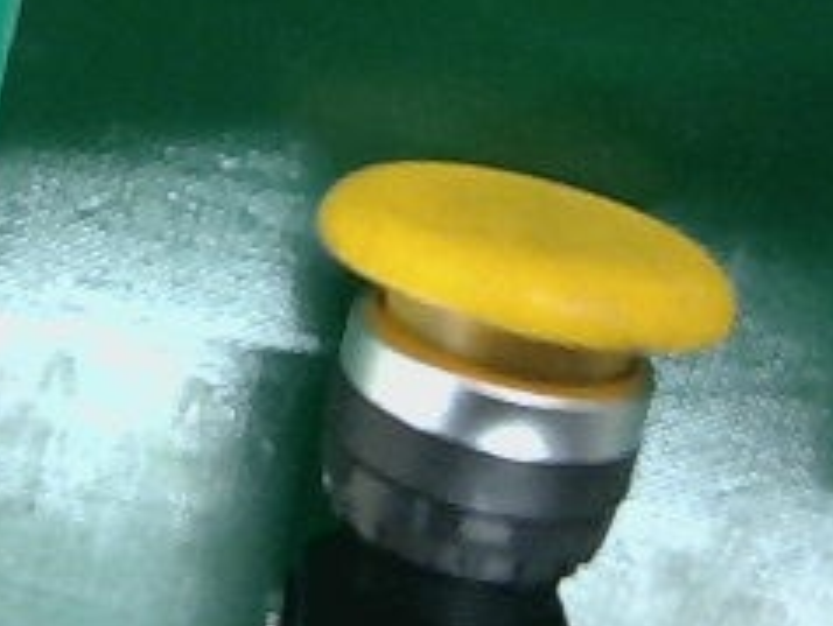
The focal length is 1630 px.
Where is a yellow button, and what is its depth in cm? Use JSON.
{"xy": [530, 257], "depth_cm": 14.7}
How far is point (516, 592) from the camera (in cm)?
15.9
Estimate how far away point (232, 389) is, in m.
0.168
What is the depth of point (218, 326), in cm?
16.7
